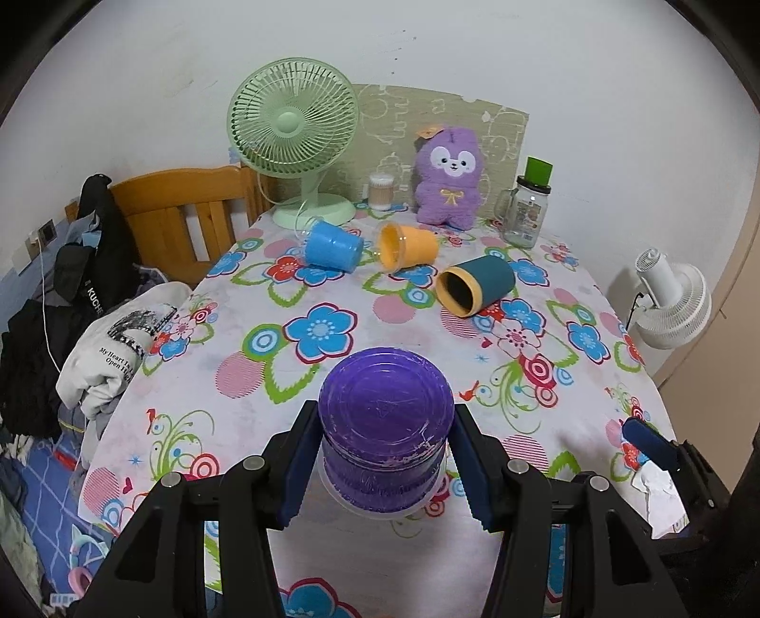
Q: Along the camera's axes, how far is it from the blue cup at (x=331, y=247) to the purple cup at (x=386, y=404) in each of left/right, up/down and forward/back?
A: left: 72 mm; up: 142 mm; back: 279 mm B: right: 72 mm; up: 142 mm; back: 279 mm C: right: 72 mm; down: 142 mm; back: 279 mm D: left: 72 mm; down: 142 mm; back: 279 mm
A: C: right: 72 mm; down: 142 mm; back: 279 mm
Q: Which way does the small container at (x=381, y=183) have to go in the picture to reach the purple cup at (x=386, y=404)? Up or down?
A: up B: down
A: B: down
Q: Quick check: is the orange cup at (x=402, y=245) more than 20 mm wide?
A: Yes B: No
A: A: Yes
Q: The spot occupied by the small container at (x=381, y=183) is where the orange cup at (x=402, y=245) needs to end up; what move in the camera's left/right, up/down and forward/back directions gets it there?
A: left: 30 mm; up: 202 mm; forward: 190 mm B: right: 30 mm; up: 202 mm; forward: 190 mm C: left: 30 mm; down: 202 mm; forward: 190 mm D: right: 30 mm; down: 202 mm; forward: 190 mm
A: A: left: 30 mm; up: 202 mm; forward: 190 mm
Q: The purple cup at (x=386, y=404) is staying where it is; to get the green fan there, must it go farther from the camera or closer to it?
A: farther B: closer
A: B: closer
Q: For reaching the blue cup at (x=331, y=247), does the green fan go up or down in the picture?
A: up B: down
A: B: down
